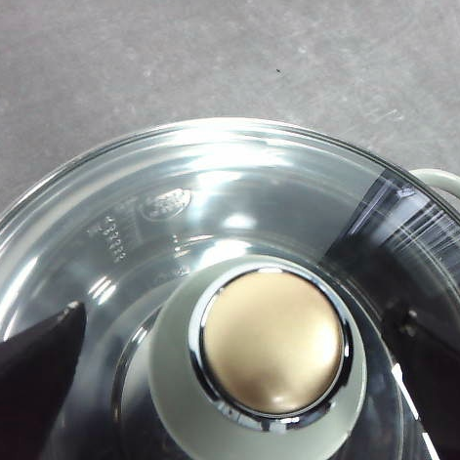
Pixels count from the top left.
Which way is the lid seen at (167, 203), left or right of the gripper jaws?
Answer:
I'd say left.
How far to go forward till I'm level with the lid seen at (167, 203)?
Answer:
Around 9.6 cm forward.
